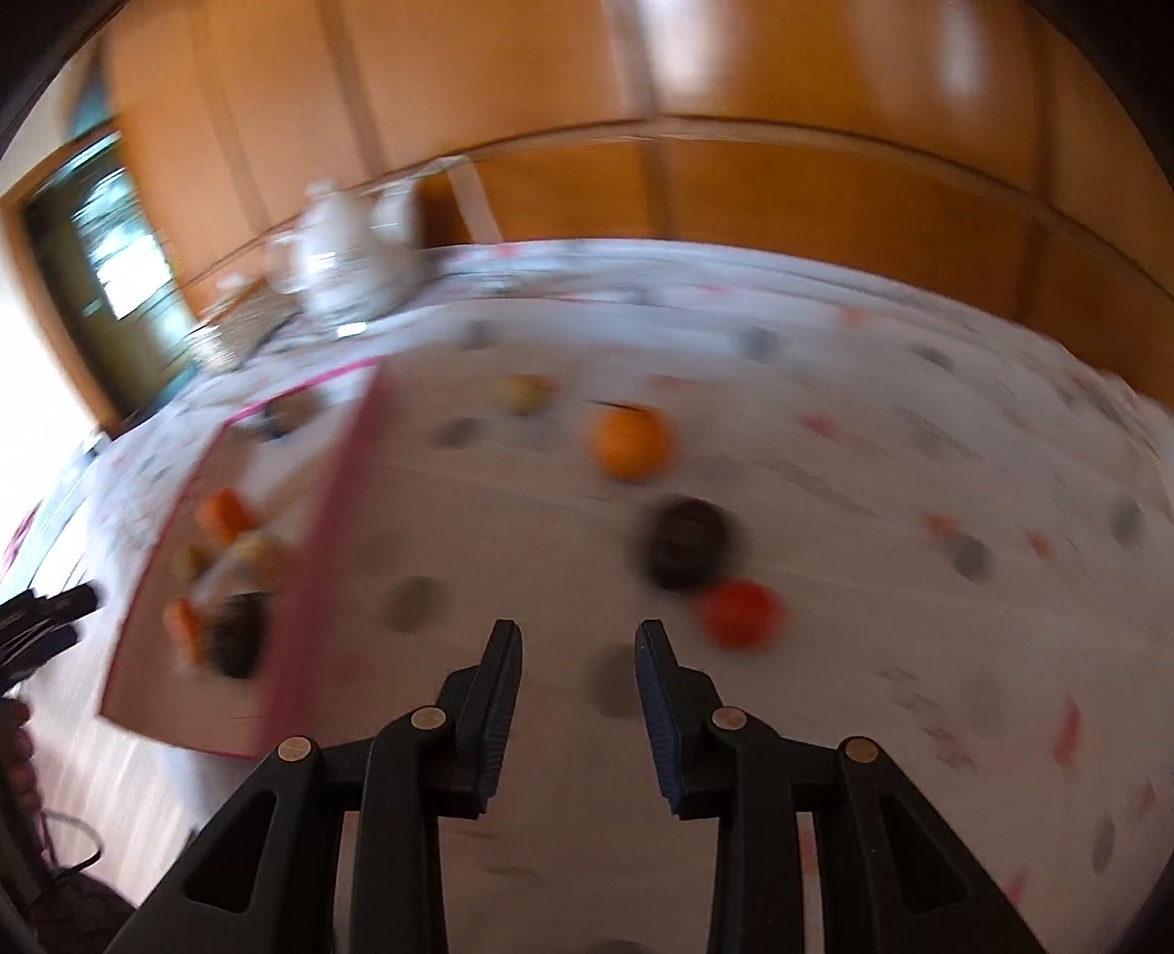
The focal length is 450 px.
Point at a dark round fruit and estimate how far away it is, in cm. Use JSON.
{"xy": [690, 541], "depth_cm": 17.8}
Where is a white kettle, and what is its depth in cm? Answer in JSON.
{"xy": [352, 263], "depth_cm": 39.3}
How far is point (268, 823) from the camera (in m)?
0.046
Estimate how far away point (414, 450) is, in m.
0.272
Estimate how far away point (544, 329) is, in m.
0.331
